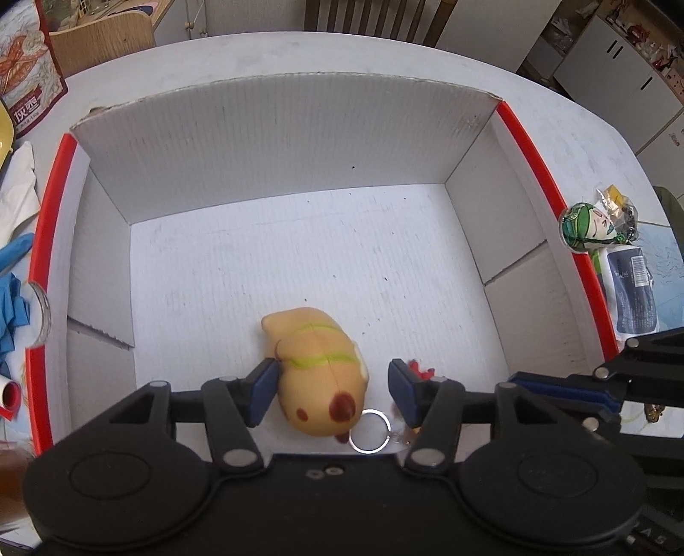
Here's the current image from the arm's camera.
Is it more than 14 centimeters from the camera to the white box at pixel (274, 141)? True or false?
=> true
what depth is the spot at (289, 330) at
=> 6.5 inches
